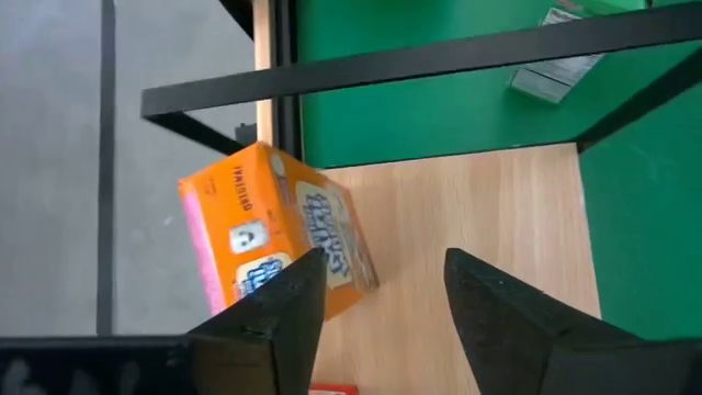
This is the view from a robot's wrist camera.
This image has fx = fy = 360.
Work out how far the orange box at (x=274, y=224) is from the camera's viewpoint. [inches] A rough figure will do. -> 5
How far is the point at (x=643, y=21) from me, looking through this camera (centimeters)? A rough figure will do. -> 10
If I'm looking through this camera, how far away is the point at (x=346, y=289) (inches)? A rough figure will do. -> 6
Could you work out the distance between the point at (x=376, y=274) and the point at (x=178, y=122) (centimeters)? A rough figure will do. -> 15
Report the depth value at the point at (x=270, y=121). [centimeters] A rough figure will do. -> 30
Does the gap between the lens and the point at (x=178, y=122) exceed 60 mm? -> yes
